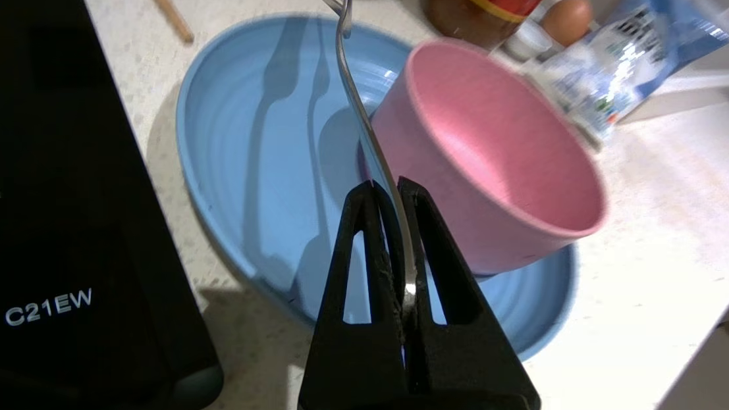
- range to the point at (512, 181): 250 mm
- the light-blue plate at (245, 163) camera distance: 185 mm
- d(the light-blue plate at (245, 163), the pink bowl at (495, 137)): 149 mm
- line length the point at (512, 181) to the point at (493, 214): 95 mm
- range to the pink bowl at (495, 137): 255 mm
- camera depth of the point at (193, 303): 136 mm
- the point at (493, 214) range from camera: 163 mm
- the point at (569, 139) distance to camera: 228 mm
